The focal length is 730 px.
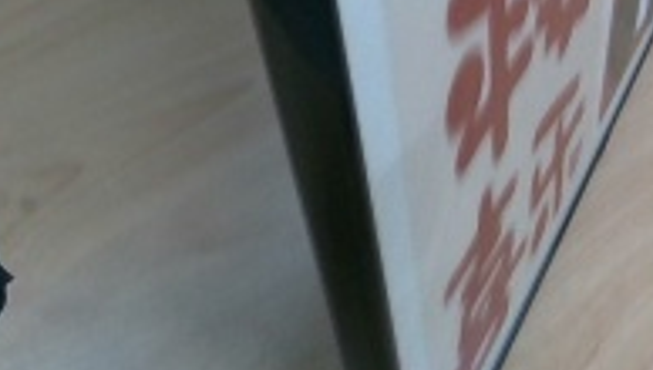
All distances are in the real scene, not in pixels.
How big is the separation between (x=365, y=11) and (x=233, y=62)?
0.185m

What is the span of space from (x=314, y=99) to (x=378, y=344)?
0.058 m

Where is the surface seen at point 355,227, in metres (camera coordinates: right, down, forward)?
(0.004, 0.007, 0.119)

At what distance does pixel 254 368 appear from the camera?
0.208m

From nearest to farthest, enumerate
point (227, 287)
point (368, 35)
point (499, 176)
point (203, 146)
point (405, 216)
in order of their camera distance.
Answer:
point (368, 35) → point (405, 216) → point (499, 176) → point (227, 287) → point (203, 146)

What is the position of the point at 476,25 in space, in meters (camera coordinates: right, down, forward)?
(0.027, -0.029, 0.134)

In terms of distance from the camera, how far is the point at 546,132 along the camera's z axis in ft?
0.637

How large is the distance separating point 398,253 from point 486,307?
0.212ft

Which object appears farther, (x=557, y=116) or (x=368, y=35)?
(x=557, y=116)

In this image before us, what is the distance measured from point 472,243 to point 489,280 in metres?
0.023

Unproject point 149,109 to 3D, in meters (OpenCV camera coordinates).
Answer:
(-0.064, -0.027, 0.258)

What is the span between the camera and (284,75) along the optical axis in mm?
100

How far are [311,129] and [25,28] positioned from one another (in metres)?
0.213

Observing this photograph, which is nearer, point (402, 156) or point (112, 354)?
point (402, 156)

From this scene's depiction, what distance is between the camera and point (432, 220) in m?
0.140

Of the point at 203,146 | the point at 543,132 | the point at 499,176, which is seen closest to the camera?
the point at 499,176

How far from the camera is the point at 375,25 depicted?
10.1 cm

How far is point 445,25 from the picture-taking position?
0.401ft

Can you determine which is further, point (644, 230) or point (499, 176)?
point (644, 230)

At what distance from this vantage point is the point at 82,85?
26.2cm

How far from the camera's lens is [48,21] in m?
0.279

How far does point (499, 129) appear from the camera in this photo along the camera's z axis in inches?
6.31

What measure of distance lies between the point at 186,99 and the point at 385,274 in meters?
0.155
